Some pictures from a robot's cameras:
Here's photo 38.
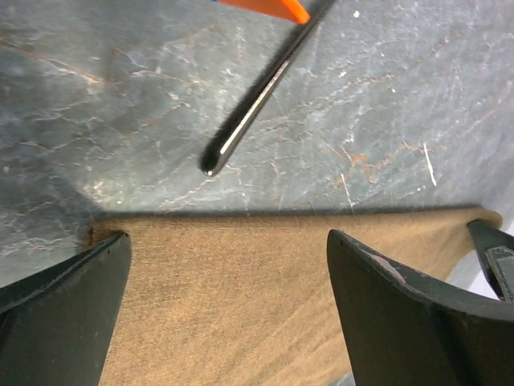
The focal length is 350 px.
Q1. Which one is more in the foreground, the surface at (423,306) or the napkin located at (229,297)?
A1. the surface at (423,306)

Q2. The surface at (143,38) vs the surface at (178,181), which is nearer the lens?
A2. the surface at (143,38)

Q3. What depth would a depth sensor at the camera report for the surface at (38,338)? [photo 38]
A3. 7 centimetres

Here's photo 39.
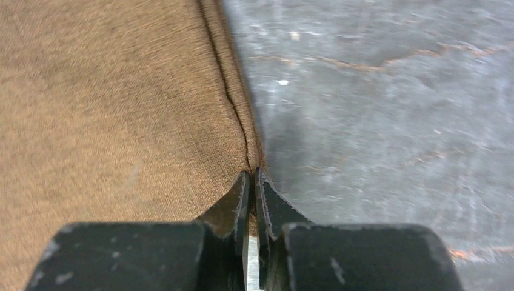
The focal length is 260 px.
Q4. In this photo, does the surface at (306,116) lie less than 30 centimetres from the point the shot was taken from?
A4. yes

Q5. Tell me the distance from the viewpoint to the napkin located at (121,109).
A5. 14 centimetres

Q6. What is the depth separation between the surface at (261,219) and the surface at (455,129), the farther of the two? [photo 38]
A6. 9 centimetres

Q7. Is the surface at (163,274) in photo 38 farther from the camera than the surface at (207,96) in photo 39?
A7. yes

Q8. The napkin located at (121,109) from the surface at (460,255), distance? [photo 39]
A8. 23 centimetres

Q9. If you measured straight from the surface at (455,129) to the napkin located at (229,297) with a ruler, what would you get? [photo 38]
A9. 22 centimetres

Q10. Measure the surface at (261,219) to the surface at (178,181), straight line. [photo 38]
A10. 6 centimetres

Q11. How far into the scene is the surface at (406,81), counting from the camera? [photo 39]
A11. 14 centimetres

